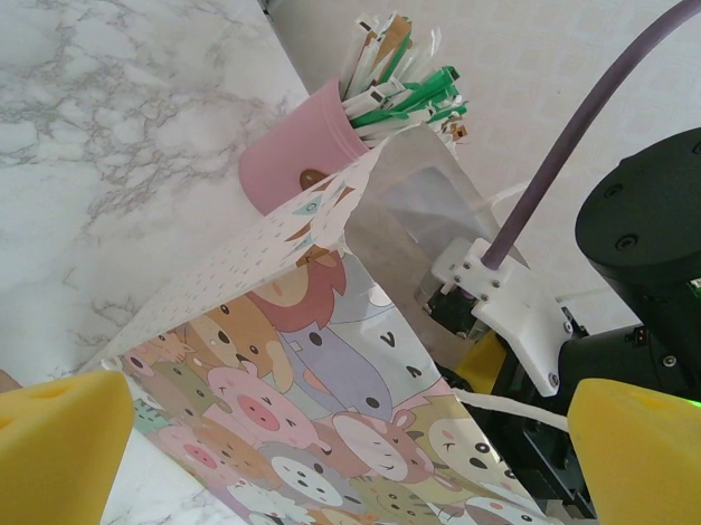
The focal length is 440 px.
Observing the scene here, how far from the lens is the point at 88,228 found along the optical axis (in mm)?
346

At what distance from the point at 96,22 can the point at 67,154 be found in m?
0.156

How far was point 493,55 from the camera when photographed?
22.29 inches

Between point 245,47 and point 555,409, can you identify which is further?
point 245,47

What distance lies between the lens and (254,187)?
474 mm

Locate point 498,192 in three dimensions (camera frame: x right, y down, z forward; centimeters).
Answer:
(21.1, -10.0, 62.5)

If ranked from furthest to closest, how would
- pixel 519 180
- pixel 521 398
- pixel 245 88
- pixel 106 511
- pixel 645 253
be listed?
1. pixel 519 180
2. pixel 245 88
3. pixel 106 511
4. pixel 521 398
5. pixel 645 253

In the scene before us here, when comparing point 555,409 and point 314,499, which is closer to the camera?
point 555,409

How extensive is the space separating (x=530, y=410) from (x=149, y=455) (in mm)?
277

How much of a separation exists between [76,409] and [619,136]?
0.614m

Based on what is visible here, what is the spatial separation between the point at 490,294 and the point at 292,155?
29.9 centimetres

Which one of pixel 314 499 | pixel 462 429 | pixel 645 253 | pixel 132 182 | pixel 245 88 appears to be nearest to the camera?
pixel 645 253

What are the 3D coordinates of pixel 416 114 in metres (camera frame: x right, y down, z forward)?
(0.053, -0.120, 0.354)

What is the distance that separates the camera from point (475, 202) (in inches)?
9.47

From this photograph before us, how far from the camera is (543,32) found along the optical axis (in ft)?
1.736

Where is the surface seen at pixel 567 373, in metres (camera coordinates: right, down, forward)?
(0.097, 0.050, 0.196)

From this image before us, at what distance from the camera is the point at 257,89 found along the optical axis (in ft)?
1.826

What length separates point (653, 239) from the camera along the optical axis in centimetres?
12.3

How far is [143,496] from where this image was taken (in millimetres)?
311

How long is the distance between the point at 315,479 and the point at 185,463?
0.446 ft

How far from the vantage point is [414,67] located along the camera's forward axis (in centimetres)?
42.6

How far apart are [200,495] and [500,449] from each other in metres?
0.254

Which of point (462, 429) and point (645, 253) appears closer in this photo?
point (645, 253)
